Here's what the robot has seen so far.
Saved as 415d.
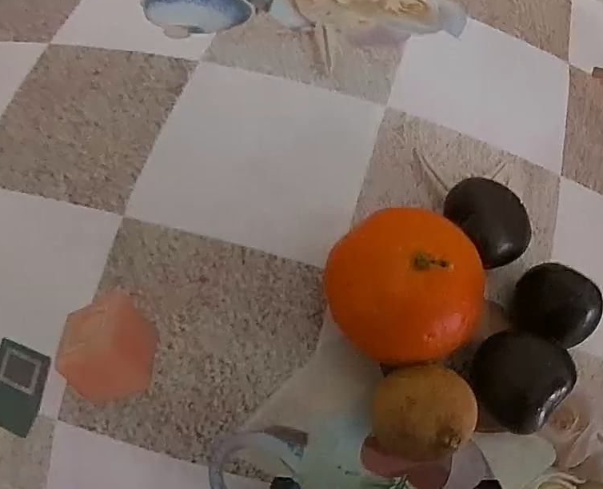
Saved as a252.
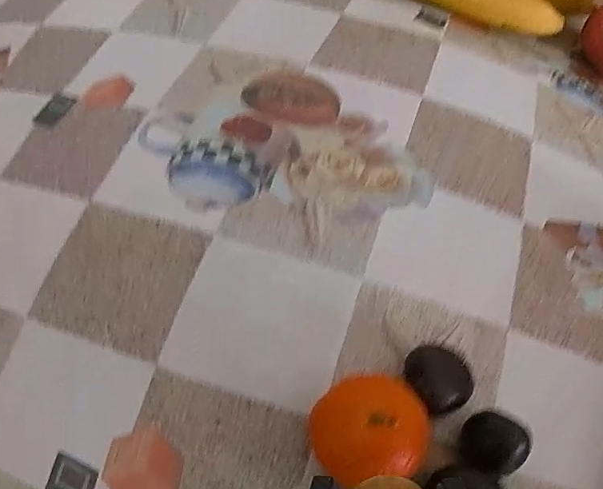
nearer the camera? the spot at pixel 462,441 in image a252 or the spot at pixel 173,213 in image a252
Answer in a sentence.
The spot at pixel 462,441 in image a252 is closer to the camera.
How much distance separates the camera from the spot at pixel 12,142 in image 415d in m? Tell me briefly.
Depth: 0.148 m.
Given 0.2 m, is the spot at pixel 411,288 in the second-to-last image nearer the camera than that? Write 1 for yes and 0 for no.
1
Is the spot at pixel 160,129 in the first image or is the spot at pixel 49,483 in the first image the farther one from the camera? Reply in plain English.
Looks like the spot at pixel 160,129 in the first image.
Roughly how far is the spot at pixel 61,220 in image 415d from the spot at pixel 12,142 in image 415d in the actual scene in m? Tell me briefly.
Around 0.041 m.
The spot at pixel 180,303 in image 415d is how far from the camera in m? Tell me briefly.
0.133 m, roughly.
